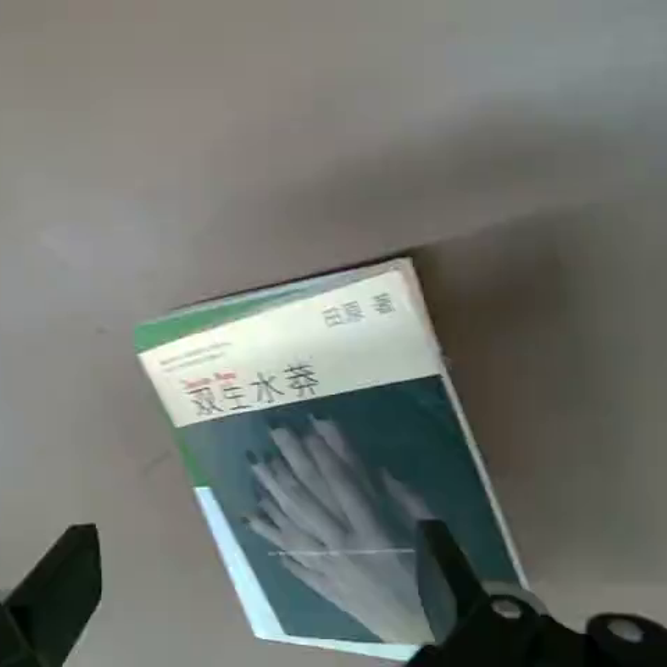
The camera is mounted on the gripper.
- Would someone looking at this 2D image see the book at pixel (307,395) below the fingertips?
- no
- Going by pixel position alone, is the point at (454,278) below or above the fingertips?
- above
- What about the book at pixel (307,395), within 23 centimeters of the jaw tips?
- yes
